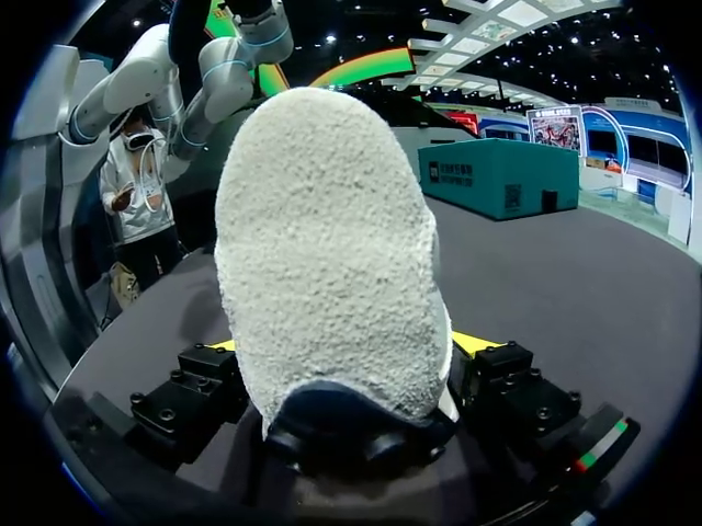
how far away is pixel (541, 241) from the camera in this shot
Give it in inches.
Around 9.4 inches.
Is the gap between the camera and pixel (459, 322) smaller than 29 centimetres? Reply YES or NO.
YES.
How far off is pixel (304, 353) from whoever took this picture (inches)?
It's 1.9 inches away.
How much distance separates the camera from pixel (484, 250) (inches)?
Its depth is about 9.8 inches.
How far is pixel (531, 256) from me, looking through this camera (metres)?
About 0.209 metres.
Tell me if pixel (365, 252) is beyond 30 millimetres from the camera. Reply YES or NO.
YES.
